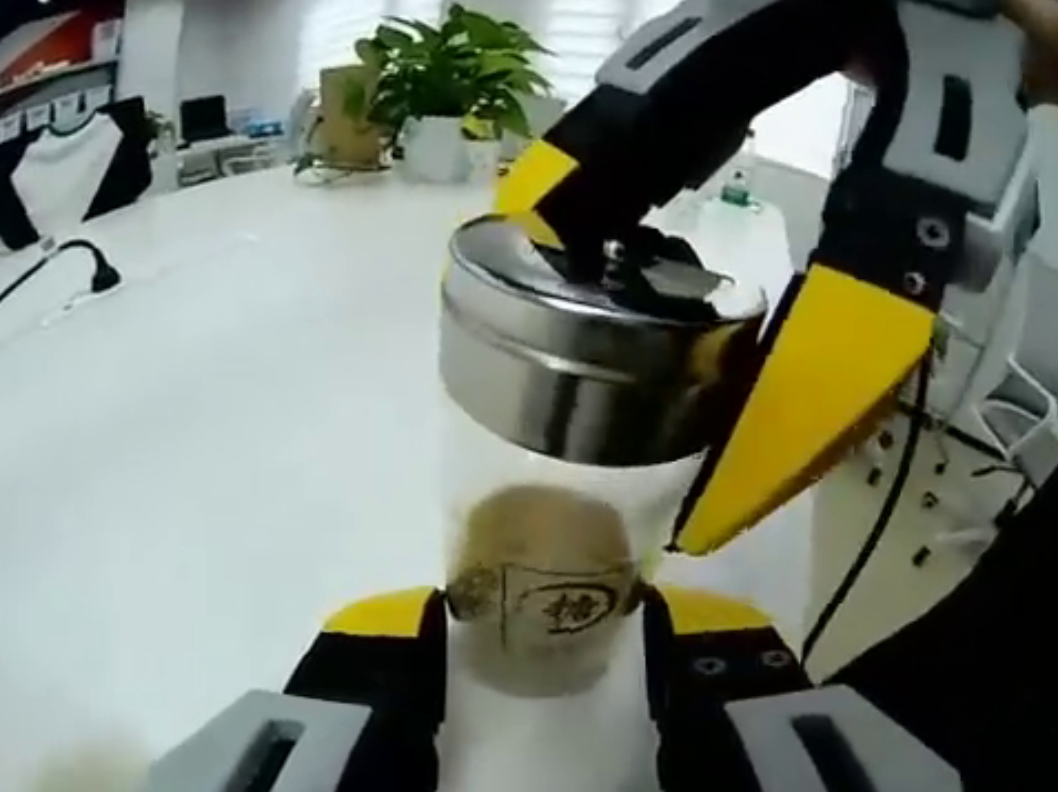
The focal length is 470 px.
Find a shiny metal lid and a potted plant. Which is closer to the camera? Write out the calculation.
Shiny metal lid: at (586, 373), depth ≈ 6.2 cm
Potted plant: at (453, 80), depth ≈ 69.3 cm
Depths: 6.2 < 69.3
Closer to the camera: shiny metal lid
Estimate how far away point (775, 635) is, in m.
0.078
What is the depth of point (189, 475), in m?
0.160
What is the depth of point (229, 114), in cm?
235.7
